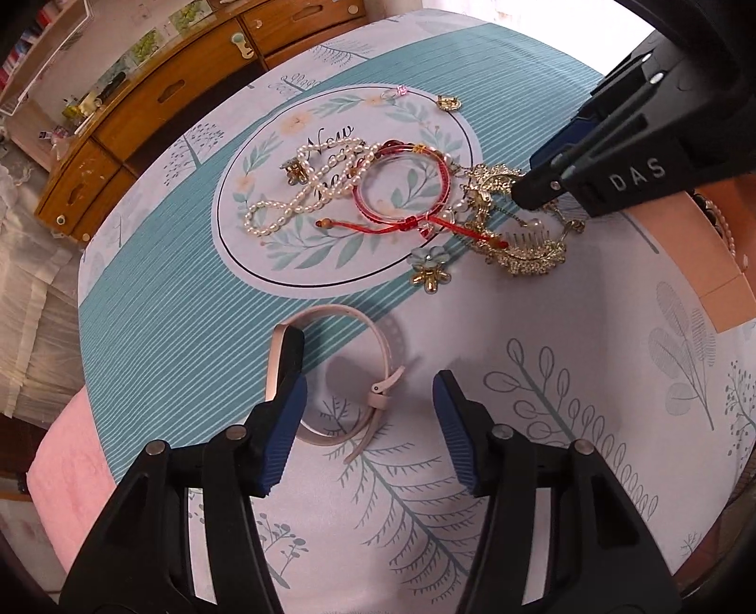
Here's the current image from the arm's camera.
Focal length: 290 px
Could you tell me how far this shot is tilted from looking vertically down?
19 deg
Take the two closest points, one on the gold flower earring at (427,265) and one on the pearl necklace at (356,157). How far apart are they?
5.0 centimeters
